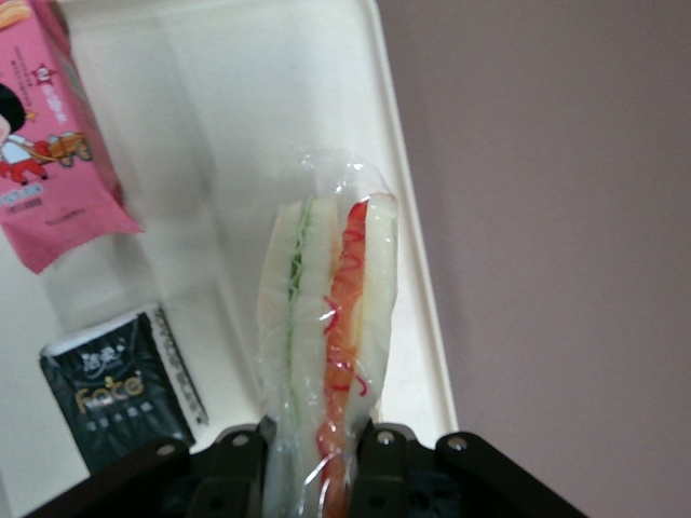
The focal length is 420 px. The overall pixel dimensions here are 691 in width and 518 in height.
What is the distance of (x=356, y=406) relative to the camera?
13.0 centimetres

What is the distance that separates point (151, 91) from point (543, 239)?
0.231 meters

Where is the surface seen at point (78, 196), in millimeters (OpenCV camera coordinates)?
(-122, -28, 185)

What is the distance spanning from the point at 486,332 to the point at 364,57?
6.68 inches

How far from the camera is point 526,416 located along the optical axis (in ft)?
0.820

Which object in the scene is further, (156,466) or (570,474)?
(570,474)

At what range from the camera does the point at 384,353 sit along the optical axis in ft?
0.474

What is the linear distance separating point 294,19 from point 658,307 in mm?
270

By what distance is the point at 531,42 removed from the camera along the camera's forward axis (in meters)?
0.234

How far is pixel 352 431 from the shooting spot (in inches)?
4.91

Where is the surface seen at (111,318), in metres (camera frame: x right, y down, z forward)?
(-0.128, 0.032, 0.222)

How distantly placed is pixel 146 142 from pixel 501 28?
0.204 meters

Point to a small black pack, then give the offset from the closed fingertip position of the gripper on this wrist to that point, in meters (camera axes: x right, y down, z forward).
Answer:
[107,387], offset (-0.106, 0.008, 0.041)

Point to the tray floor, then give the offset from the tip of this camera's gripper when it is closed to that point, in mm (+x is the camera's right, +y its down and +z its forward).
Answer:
[239, 140], offset (-49, -117, 66)

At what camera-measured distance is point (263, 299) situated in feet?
0.511

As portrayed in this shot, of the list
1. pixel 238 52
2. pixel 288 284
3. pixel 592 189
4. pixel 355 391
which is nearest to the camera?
pixel 355 391

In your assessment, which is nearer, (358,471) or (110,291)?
(358,471)

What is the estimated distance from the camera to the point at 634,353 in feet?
0.830

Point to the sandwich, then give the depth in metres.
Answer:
[329,314], 0.146 metres

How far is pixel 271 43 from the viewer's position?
0.218 meters
